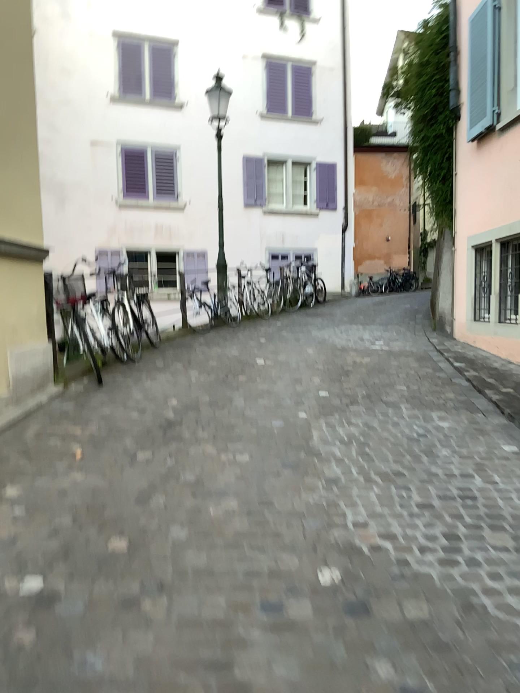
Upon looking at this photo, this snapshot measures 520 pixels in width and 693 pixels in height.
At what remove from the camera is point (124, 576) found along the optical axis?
224cm

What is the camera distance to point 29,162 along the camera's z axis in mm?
4539

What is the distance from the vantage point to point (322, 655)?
1850mm

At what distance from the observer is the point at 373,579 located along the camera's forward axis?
2.26 m

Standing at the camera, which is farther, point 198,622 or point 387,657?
point 198,622

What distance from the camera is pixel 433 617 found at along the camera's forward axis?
2033 millimetres

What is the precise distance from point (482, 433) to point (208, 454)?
1900 millimetres

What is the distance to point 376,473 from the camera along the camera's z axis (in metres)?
3.23

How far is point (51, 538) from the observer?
251 cm

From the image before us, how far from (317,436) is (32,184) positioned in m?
2.96

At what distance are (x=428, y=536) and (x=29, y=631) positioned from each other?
5.43ft

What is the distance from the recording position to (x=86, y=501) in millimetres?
2855

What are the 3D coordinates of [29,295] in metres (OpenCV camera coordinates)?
(-1.84, -0.35, 4.64)

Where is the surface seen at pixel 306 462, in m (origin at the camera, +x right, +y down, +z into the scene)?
(0.28, 0.73, 3.38)

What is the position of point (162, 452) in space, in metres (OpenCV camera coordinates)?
(-0.58, 0.69, 3.50)

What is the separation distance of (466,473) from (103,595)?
2075 mm

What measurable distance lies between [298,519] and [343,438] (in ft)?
3.79

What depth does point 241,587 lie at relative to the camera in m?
2.20

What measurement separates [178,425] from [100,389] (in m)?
1.12
